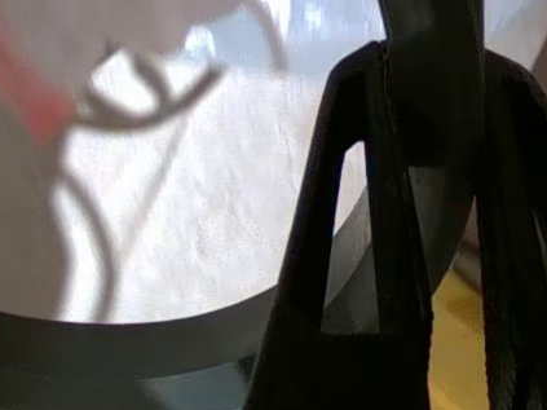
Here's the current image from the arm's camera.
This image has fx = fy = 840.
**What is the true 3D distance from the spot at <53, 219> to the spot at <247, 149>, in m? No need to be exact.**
0.12

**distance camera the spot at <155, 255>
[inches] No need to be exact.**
20

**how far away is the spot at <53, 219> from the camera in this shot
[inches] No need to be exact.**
19

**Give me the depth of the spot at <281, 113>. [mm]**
504

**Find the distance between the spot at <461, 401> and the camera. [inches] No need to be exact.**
18

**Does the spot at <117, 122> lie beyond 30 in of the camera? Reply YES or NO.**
NO

